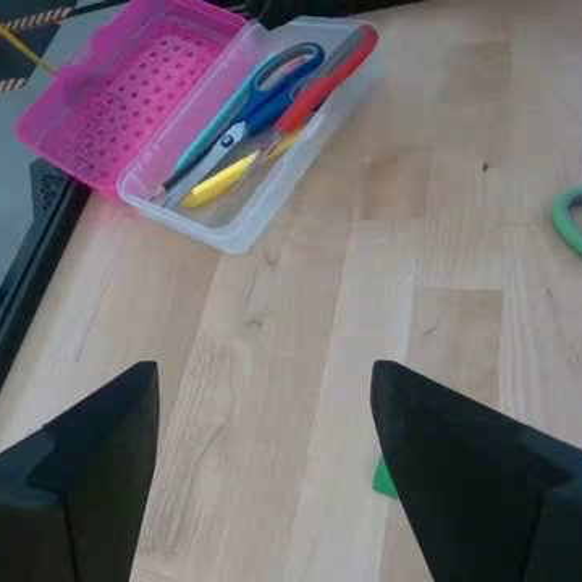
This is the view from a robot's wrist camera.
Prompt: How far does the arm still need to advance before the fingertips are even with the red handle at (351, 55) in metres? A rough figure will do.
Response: 0.32 m

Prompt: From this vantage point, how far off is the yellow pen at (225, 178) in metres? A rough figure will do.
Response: 0.41 m

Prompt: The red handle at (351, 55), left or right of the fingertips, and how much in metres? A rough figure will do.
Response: 0.08 m to the right

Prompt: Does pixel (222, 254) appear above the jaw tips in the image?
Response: yes

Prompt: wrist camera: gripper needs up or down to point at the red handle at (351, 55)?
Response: up

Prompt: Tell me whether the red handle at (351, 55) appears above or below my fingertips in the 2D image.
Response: above

